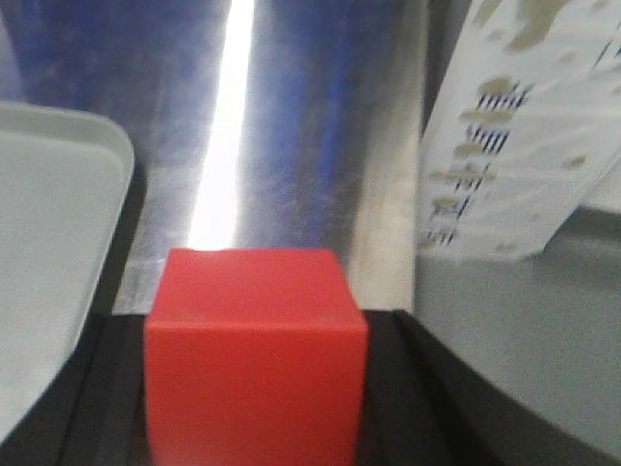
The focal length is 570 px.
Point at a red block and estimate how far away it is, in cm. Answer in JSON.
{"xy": [256, 332], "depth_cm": 8.7}
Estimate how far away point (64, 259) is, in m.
0.278
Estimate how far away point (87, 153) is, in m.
0.305
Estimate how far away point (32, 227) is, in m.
0.286
